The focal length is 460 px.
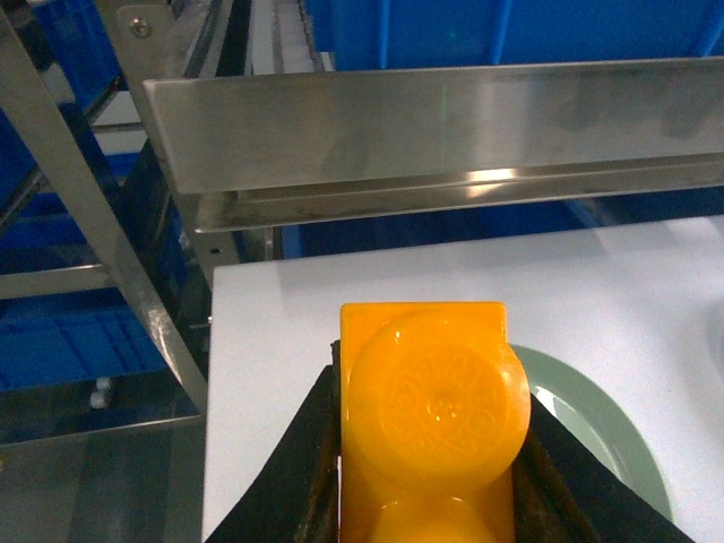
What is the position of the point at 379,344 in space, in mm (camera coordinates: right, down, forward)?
(1, 10, 75)

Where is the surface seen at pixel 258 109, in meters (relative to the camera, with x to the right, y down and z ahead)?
(-0.063, -0.096, 0.254)

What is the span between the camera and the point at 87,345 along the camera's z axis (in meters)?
0.753

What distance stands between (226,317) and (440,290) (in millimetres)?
175

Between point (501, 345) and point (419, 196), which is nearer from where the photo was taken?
point (501, 345)

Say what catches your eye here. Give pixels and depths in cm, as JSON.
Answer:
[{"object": "pale green plate", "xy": [600, 430], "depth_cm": 30.8}, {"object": "table", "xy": [373, 284], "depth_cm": 38.8}, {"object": "orange-yellow brick", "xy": [436, 408], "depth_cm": 6.8}]

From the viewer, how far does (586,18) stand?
25.5 centimetres

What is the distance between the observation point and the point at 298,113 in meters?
0.259

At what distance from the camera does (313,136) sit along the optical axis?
270 millimetres

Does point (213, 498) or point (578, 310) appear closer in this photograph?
point (213, 498)

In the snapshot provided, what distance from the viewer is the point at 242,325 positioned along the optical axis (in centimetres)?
35.8

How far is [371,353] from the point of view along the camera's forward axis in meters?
0.074

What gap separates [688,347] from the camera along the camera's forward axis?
0.363 m

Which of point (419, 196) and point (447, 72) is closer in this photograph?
point (447, 72)

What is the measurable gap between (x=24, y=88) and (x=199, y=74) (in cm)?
16.5

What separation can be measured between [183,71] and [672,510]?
39.1 centimetres

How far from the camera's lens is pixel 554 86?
272mm

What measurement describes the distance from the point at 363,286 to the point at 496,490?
12.19 inches
